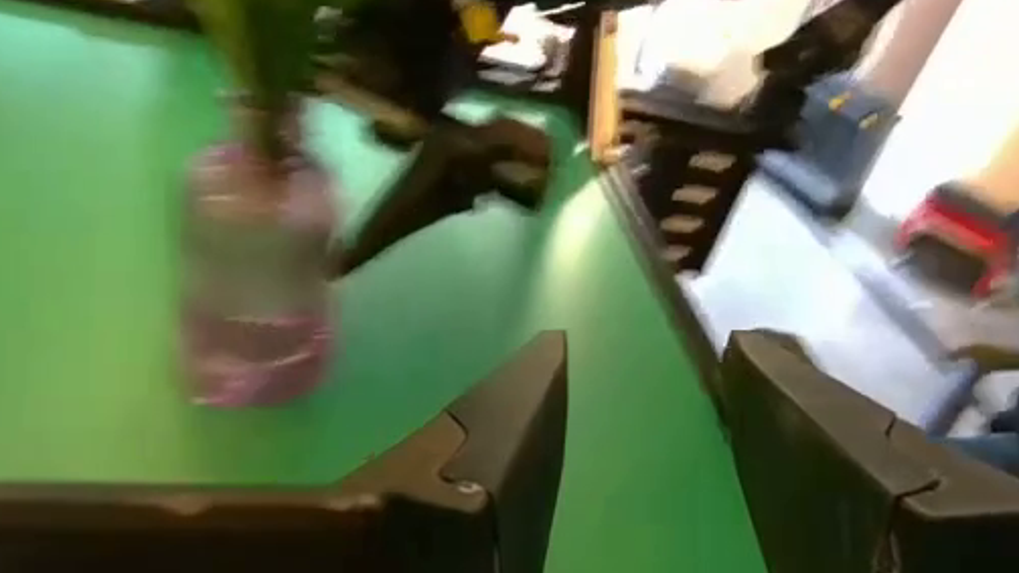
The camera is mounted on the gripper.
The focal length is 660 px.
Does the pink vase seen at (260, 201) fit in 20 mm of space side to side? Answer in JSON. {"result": false}
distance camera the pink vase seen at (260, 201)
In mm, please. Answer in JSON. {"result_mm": 221}
